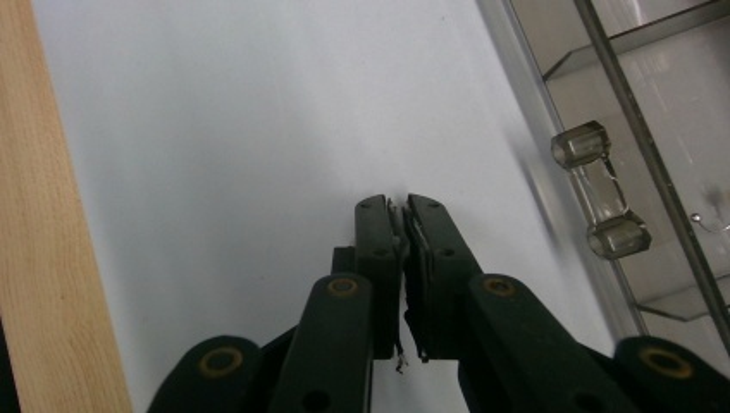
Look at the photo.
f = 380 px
i need the depth for the surface at [243, 167]
In centimeters, please.
11.5 centimetres
In this image, is the surface at [481, 110] over 20 centimetres away from the camera?
no
Determine the distance from the surface at [496, 238] to the surface at [167, 343]. In centimeters, please.
10.3 centimetres
Does the gap between the lens and the surface at [24, 265] exceed 20 centimetres?
no
Camera distance of the surface at [496, 238] (centimeters)?
11.0 centimetres
Checking: how far is the surface at [167, 343] from my camera right now (centimeters)?
11.1 centimetres
